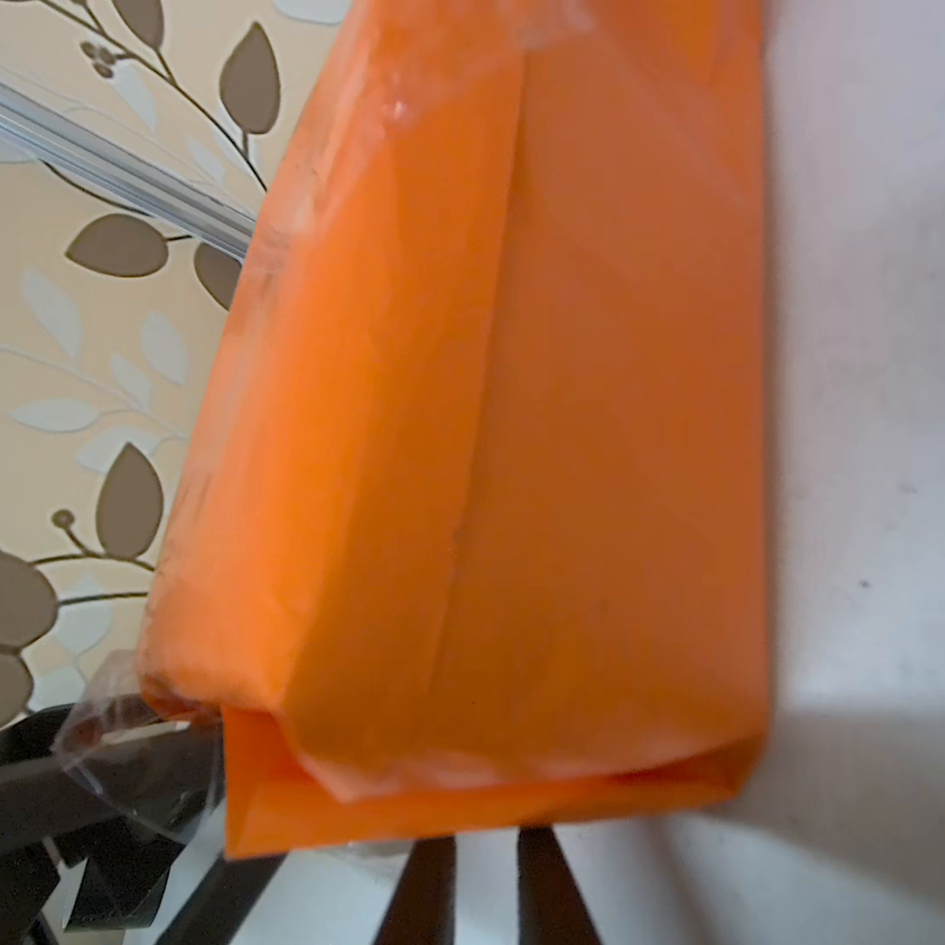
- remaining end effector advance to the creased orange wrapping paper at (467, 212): 1.1 cm
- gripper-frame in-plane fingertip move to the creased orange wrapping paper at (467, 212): left 0.2 cm; up 8.7 cm
